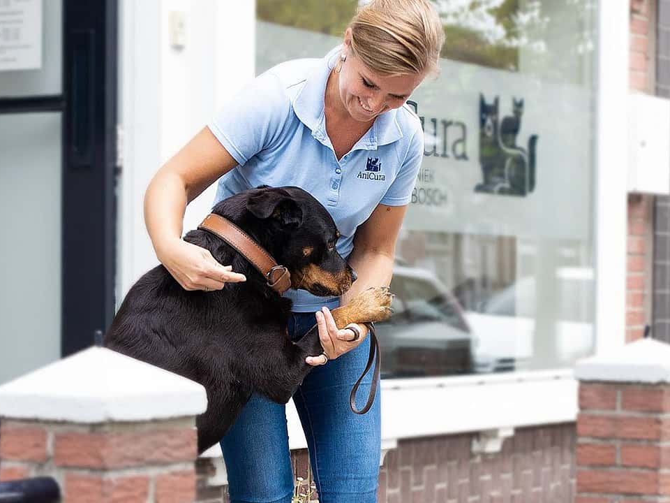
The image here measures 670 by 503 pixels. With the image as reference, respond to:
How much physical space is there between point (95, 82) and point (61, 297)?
900 millimetres

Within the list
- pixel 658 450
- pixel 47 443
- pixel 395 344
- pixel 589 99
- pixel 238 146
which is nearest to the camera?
pixel 47 443

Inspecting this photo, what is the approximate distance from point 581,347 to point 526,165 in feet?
3.71

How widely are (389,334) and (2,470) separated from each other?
3.44m

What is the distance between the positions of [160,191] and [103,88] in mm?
2147

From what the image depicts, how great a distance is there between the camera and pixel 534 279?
267 inches

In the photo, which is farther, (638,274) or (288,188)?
(638,274)

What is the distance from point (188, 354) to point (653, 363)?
107 inches

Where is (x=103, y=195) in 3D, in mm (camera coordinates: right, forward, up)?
(-924, 4816, 224)

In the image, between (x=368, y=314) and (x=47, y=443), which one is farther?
(x=368, y=314)

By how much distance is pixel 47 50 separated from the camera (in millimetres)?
5103

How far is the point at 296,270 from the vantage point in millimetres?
3009

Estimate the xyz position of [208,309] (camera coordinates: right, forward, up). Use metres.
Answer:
(-0.30, 2.86, -0.14)

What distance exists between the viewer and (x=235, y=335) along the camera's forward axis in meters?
2.87

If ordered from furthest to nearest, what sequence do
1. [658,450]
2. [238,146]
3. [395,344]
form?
[395,344] > [658,450] > [238,146]

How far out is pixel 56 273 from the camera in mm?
5130

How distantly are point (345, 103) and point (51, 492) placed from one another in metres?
1.16

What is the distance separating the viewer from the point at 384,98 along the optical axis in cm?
284

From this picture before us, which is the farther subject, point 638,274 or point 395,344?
point 638,274

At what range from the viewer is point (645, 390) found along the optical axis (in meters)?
5.01

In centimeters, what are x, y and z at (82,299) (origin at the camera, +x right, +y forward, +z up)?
(-103, 493, -20)

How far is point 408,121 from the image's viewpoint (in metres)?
3.09

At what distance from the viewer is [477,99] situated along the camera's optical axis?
6.32m
